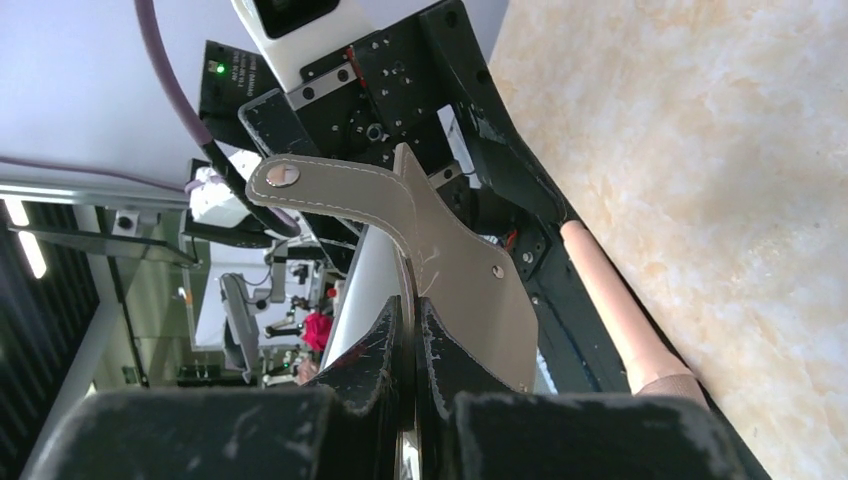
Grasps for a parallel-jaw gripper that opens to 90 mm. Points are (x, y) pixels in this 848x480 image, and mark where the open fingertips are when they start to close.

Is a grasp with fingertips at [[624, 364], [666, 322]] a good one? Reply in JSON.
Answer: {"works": true}

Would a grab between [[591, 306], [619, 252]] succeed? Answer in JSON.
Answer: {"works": false, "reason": "slips"}

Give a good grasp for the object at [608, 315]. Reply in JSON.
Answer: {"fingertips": [[593, 322], [666, 310]]}

